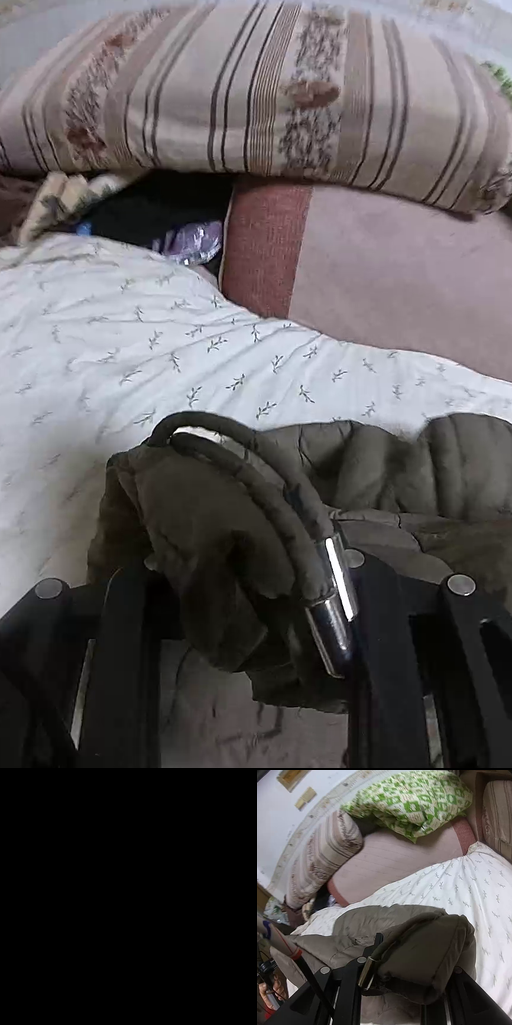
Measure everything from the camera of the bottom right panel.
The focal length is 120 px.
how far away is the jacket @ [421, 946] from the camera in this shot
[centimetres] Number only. 7.3
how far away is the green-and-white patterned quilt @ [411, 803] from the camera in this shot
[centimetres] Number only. 26.7
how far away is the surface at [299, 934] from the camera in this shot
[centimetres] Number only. 72.3
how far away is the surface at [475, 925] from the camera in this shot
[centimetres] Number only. 22.6
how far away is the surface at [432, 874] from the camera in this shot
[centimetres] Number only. 42.5
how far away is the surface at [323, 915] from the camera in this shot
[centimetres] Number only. 68.9
